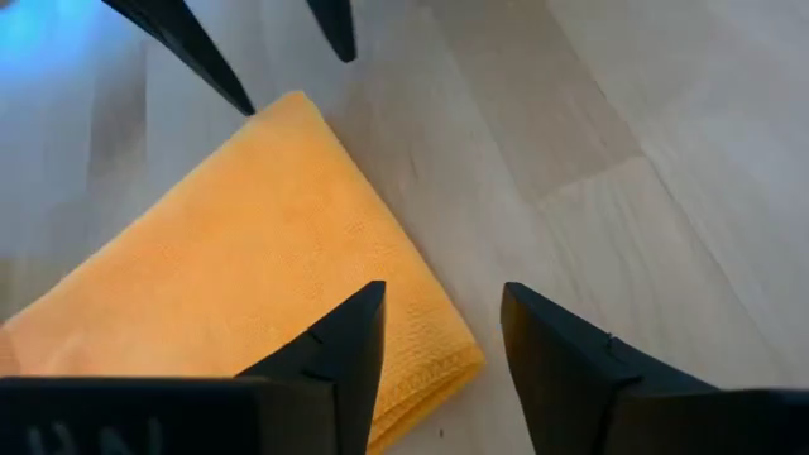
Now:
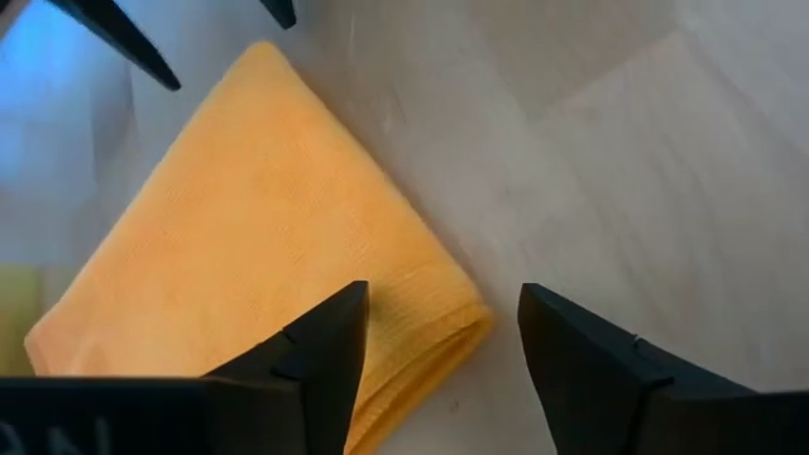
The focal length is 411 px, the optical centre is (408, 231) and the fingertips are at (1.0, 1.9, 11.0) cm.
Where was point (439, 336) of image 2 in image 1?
[442, 372]
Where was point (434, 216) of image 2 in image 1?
[437, 268]
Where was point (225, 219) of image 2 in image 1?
[243, 244]
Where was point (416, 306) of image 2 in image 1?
[422, 345]
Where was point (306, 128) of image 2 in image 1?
[332, 173]
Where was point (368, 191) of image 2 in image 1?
[383, 238]
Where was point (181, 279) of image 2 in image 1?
[190, 295]
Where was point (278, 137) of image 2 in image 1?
[305, 178]
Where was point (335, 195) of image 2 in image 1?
[353, 237]
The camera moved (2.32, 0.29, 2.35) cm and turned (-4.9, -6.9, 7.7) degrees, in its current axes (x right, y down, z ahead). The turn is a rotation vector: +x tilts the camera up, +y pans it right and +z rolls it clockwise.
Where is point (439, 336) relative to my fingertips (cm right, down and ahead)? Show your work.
In image 1: (442, 372)
Lens distortion: small
Corrected for the turn = (442, 372) rotated by (4.9, 6.9, -7.7) degrees = (507, 327)
Disparity in x = 507 - 439 = 68 px
Pixels from centre = 507 - 408 = 99 px
Depth = (focal length * move right - pixels from centre * move ahead) / disparity = (411 * 2.32 - 99 * 2.35) / 68 = (953.52 - 232.65) / 68 = 720.87 / 68 = 10.6 cm
Right of the camera = (x - centre x) * depth / focal length = (439 - 408) * 10.6 / 411 = 0.8 cm
Down from the camera = (y - centre y) * depth / focal length = (336 - 231) * 10.6 / 411 = 2.7 cm
Offset = (right, down, depth) - fingertips = (0.8, 2.7, 10.6) - (1.0, 1.9, 11.0) = (-0.2, 0.8, -0.4) cm
Between the fingers? yes
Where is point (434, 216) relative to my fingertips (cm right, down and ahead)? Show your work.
In image 1: (437, 268)
Lens distortion: small
Corrected for the turn = (437, 268) rotated by (4.9, 6.9, -7.7) degrees = (490, 226)
Disparity in x = 490 - 434 = 56 px
Pixels from centre = 490 - 408 = 82 px
Depth = (focal length * move right - pixels from centre * move ahead) / disparity = (411 * 2.32 - 82 * 2.35) / 56 = (953.52 - 192.7) / 56 = 760.82 / 56 = 13.6 cm
Right of the camera = (x - centre x) * depth / focal length = (434 - 408) * 13.6 / 411 = 0.9 cm
Down from the camera = (y - centre y) * depth / focal length = (216 - 231) * 13.6 / 411 = -0.5 cm
Offset = (right, down, depth) - fingertips = (0.9, -0.5, 13.6) - (1.0, 1.9, 11.0) = (-0.1, -2.4, 2.6) cm
Between the fingers? no
